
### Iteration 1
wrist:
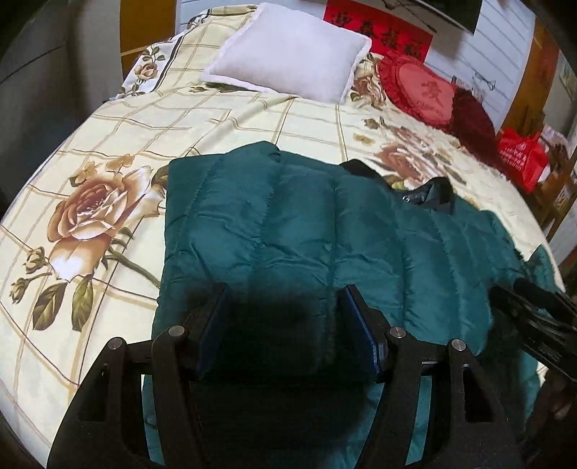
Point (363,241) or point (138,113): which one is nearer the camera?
Point (363,241), by the look of it.
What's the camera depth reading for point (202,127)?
The depth is 29.7 cm.
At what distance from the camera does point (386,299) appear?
It's roughly 12.5 cm from the lens.
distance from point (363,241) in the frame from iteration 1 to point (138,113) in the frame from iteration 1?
46.1 cm

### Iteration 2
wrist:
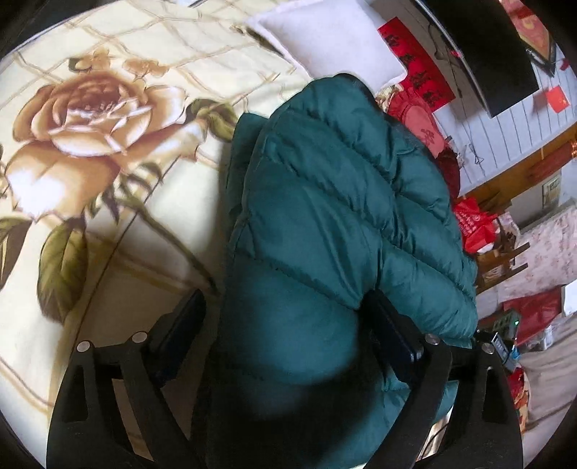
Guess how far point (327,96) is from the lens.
The camera is 10.3 cm from point (327,96).
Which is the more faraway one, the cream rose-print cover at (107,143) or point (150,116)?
That would be point (150,116).
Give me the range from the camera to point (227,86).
The camera is 20.6 cm from point (227,86).
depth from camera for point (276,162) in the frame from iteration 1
I'd estimate 19.1 cm.
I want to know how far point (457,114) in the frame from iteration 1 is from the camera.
About 66.1 cm.
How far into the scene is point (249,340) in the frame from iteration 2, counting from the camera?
Around 7.6 cm.
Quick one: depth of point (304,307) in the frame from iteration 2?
That's 8.1 cm.
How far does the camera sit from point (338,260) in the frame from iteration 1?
Maybe 13.6 cm.
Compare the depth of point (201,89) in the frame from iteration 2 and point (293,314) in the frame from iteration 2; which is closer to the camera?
Closer: point (293,314) in the frame from iteration 2
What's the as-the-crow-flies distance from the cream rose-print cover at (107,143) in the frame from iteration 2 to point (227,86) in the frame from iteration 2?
Just about 15.6 cm.
